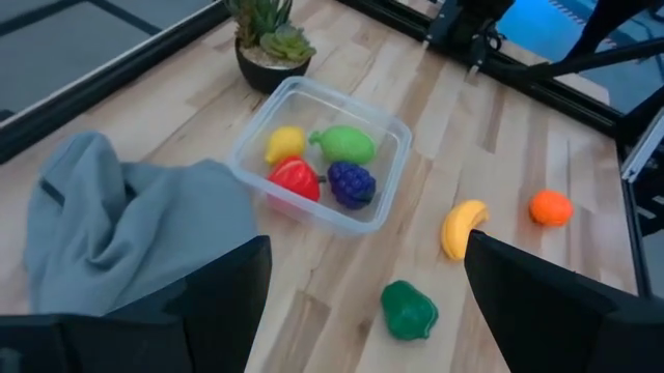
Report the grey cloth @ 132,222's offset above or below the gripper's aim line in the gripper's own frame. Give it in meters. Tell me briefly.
Shift 0.058 m down.
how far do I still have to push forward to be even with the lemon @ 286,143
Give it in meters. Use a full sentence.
The axial distance from the jaws to the lemon @ 286,143 is 0.285 m.
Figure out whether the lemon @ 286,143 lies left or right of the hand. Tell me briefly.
The lemon @ 286,143 lies to the gripper's left.
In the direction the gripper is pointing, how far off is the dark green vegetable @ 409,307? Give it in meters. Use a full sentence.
The approach depth from the fingertips to the dark green vegetable @ 409,307 is about 0.163 m.
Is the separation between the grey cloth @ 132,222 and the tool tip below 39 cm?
yes
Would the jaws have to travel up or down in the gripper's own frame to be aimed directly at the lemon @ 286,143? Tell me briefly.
Go down.
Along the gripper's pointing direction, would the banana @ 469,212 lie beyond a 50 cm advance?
no
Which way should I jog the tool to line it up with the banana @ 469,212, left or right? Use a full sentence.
Horizontally, the banana @ 469,212 is offset from the gripper to the right.
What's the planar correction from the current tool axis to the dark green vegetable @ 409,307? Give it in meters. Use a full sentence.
It's 0.059 m right and 0.156 m down in the gripper's frame.
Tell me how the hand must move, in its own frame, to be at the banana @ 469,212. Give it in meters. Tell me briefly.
Move 0.154 m right, 0.111 m down and 0.282 m forward.
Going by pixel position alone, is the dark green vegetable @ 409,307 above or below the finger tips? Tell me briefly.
In the photo, the dark green vegetable @ 409,307 is below the finger tips.
